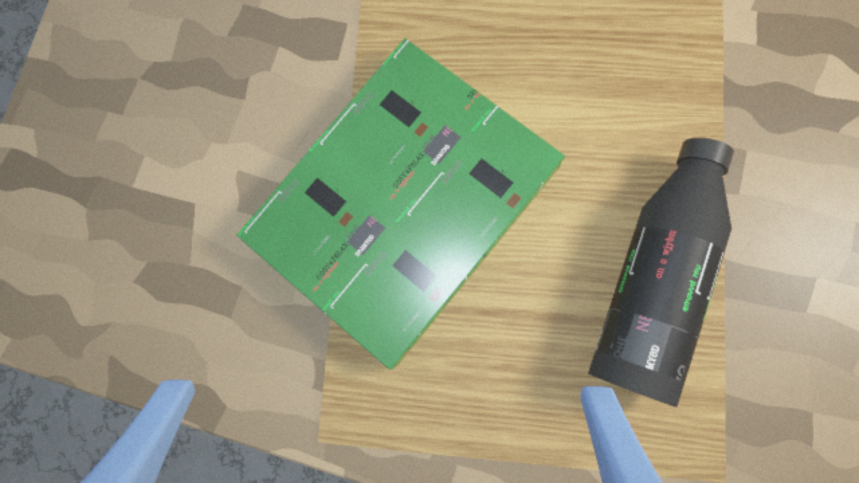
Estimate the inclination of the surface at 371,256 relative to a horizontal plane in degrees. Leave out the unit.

0

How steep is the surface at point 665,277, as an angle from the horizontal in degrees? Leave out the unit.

18

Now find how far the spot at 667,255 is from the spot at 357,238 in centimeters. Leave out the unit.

18.8

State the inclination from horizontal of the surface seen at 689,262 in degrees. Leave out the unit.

4

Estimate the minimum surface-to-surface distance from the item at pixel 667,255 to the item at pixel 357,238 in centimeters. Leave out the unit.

5.8

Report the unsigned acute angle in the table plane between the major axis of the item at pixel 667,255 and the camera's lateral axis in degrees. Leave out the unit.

70

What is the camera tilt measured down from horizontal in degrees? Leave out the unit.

80

